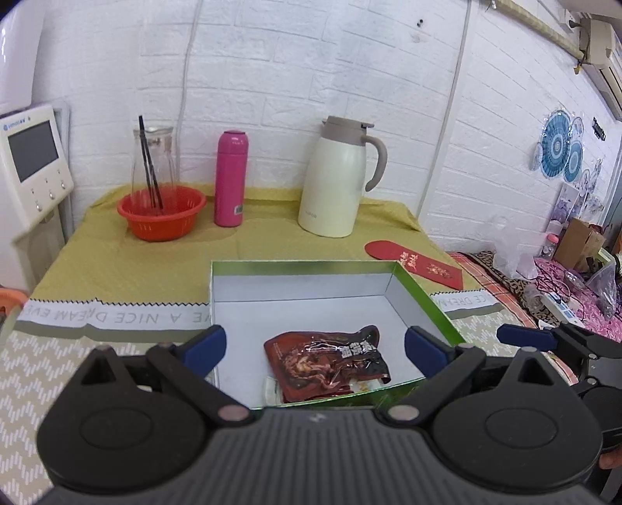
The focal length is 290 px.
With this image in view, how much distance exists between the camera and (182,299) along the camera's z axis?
37.5cm

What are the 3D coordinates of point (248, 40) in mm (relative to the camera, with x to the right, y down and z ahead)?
(-152, -461, 472)

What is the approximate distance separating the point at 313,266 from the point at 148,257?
0.291 metres

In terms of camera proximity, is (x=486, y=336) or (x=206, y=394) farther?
(x=486, y=336)

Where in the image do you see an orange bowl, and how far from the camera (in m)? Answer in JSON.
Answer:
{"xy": [161, 220], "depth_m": 0.442}

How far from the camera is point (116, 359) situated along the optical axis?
0.236ft

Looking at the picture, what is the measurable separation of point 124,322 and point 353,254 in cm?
44.4

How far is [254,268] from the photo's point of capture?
37.3 cm

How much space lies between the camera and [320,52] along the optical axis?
1.730 feet

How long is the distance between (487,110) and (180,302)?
950mm

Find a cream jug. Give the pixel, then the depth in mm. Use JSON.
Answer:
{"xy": [338, 179], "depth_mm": 585}

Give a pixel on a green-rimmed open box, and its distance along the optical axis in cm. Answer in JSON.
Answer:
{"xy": [303, 266], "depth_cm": 39.5}

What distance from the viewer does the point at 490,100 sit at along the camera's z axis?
0.691 meters

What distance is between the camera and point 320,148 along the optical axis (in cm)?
57.7

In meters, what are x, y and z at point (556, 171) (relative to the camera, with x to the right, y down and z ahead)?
(1.073, -0.394, 0.942)

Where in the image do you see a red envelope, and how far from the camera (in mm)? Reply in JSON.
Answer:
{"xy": [416, 264], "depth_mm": 600}

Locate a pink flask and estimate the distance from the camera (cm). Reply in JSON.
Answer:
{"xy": [229, 179], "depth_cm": 54.5}

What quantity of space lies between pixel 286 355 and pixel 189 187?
1.542 feet

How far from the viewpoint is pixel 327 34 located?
50.5 cm

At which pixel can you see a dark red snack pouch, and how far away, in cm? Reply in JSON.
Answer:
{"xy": [329, 359], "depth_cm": 31.3}

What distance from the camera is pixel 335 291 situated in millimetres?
438

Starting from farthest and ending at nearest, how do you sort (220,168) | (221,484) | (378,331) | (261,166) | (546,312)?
(546,312) → (261,166) → (220,168) → (378,331) → (221,484)

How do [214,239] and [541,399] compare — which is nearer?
[541,399]
